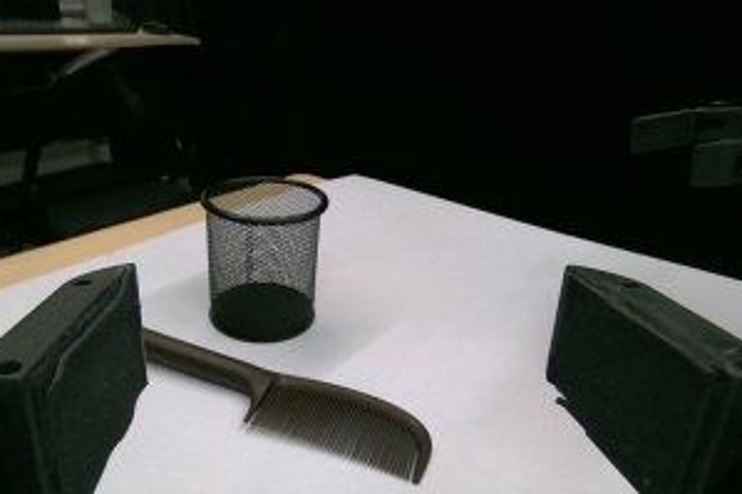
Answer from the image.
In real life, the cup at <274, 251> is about 127 mm long.
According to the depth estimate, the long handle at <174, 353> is 356 mm from the camera.
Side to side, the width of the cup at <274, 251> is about 76 mm.
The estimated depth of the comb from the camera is 326 mm.
